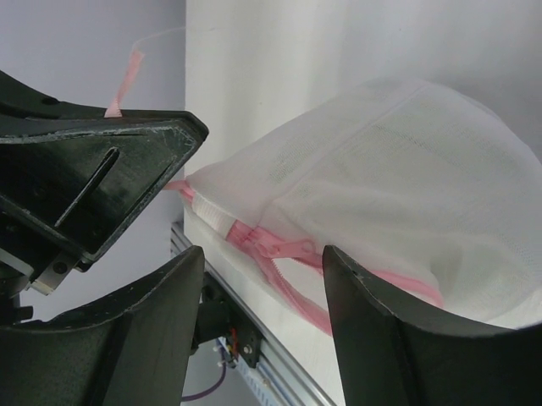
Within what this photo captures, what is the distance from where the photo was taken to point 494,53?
0.649 feet

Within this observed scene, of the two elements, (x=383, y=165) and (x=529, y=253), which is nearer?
(x=529, y=253)

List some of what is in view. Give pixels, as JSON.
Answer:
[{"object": "zipper", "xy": [292, 290]}]

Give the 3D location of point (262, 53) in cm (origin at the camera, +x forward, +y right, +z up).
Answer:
(39.9, -1.0, 18.4)

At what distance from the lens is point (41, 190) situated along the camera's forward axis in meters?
0.145

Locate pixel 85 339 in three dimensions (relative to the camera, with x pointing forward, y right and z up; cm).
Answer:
(5.1, -2.9, -2.1)

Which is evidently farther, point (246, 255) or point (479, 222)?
point (479, 222)

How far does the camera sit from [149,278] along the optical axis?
100mm

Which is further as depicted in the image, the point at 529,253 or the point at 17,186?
the point at 529,253

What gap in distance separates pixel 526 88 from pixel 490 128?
0.026 meters

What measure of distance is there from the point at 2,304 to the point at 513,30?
14.46 inches

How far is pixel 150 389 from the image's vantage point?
80 millimetres

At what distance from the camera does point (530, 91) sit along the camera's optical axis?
0.607 feet

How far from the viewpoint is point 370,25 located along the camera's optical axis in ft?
0.879

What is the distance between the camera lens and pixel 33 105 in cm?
14.4

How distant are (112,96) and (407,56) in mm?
568

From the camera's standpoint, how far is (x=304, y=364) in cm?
40.2

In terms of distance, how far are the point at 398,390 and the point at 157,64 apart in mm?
711
